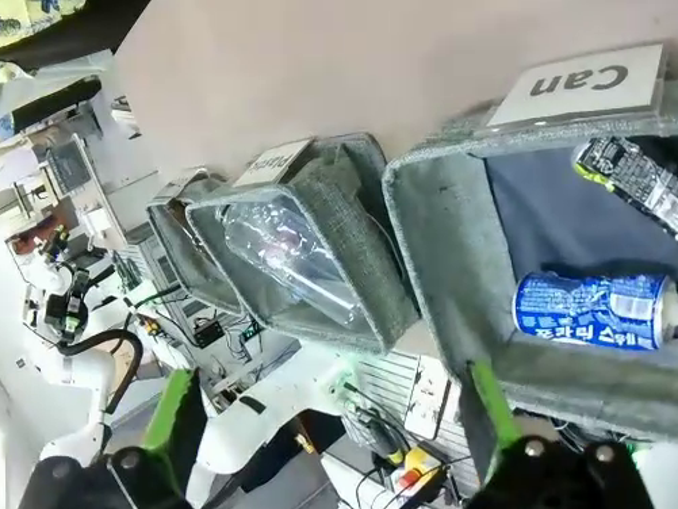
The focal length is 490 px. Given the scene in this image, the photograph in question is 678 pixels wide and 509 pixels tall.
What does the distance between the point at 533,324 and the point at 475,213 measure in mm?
109

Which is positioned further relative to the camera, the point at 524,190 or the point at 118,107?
the point at 118,107

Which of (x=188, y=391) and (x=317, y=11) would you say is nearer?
(x=188, y=391)

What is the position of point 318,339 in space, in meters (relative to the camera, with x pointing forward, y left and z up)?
(0.629, 0.026, -0.111)

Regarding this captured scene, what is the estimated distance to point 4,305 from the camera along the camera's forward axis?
482.6 centimetres

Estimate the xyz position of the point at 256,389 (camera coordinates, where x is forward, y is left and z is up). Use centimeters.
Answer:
(103.1, 18.0, -29.7)

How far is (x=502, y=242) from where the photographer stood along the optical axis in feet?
1.349

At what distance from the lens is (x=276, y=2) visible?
0.477 m

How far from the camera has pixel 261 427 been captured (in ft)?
3.204

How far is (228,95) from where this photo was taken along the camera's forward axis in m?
0.644

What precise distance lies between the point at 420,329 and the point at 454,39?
13.92 inches

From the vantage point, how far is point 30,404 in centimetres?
504.1

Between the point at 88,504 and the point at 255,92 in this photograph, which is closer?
the point at 88,504

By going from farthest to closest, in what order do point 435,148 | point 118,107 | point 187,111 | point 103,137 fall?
point 103,137 → point 118,107 → point 187,111 → point 435,148

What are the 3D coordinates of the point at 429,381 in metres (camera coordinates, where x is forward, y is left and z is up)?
(0.793, -0.153, -0.213)

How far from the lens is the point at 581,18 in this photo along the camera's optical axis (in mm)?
268

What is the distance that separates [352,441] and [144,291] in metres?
1.445

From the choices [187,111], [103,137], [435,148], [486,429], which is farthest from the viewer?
[103,137]

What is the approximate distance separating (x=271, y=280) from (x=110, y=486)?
0.646 meters

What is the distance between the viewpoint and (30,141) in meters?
3.694

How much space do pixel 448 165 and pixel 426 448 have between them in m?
0.793

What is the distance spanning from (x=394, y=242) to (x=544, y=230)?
168mm

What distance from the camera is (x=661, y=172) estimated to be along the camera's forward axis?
23.7 centimetres
